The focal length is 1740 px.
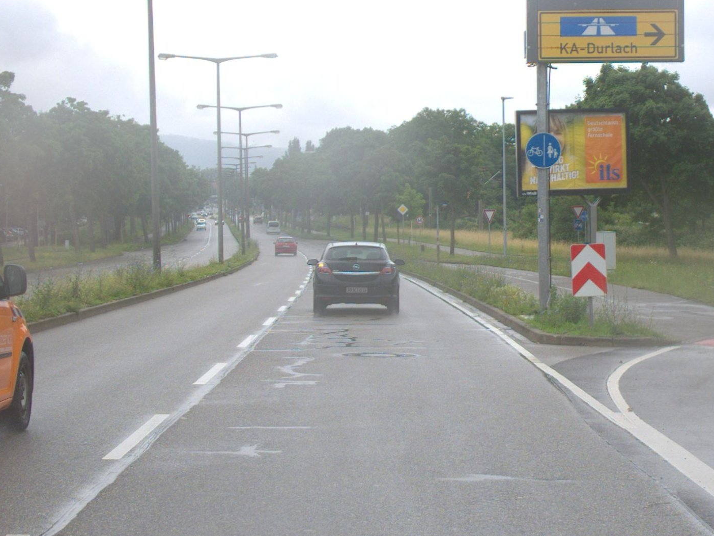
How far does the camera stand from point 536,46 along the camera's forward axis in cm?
2869

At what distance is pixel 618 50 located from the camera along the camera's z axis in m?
28.6

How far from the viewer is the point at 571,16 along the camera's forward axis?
94.0ft

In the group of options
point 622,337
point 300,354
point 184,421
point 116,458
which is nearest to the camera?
point 116,458

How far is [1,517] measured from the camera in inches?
372

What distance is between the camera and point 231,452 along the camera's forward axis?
482 inches

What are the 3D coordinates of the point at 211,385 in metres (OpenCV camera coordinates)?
(-1.46, 1.17, 17.55)

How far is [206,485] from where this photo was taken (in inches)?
419

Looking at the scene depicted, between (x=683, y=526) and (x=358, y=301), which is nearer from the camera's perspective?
(x=683, y=526)

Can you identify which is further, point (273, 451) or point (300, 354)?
point (300, 354)

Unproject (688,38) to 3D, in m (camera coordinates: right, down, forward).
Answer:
(5.45, -3.74, 28.56)

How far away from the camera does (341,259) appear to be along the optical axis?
109ft

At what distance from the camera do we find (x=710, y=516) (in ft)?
31.4

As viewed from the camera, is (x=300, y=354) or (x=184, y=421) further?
(x=300, y=354)

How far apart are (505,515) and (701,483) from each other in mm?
1757

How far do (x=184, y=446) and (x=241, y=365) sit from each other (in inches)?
300

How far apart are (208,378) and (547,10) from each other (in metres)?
12.5

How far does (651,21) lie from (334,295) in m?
8.28

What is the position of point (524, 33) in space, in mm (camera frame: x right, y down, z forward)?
(2764, -3836, 28723)

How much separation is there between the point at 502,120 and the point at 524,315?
381cm

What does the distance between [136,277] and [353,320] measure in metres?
9.36

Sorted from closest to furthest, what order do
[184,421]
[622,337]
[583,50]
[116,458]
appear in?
[116,458], [184,421], [622,337], [583,50]

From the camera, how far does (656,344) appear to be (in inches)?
973
